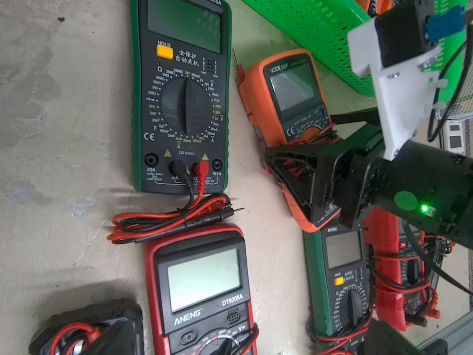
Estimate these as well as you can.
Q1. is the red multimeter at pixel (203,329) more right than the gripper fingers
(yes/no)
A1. no

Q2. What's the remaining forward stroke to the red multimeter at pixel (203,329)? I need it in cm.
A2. 6.8

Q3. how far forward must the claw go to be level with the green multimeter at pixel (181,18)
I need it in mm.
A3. 178

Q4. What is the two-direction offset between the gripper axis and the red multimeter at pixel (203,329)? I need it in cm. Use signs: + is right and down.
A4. [-3.9, 9.2]

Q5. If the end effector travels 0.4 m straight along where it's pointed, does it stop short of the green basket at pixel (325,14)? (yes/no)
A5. no

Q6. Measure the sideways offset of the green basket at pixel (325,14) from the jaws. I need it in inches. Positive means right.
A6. 2.8

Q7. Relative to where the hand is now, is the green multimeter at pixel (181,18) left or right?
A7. left

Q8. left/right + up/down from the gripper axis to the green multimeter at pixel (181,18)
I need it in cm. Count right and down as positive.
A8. [-5.7, -11.7]

